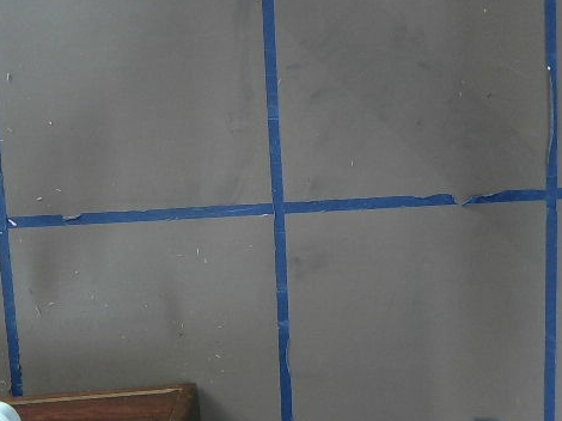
depth at the point at column 525, row 258 - 499 millimeters.
dist the point at column 525, row 48 to the point at column 176, row 306 - 374 millimeters.
the point at column 525, row 48 distance from viewpoint - 488 millimeters.
sensor-to-point at column 376, row 134 distance - 487 millimeters.
